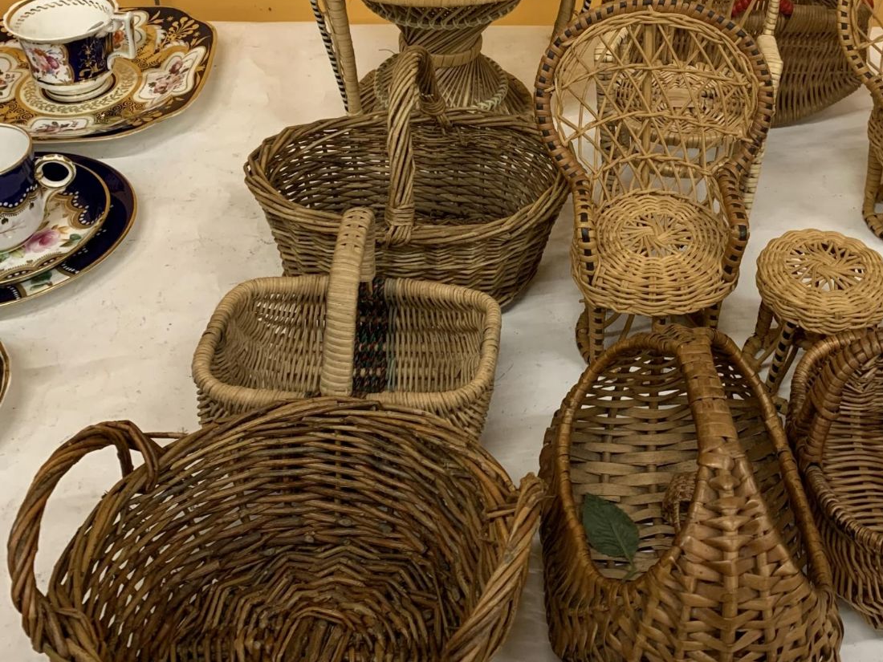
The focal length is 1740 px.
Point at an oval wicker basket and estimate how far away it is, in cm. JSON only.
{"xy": [281, 599], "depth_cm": 98.1}
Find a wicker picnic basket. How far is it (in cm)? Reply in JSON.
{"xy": [695, 548], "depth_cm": 88.6}
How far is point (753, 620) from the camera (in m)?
0.890
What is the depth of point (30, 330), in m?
1.190
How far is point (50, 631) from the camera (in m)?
0.834
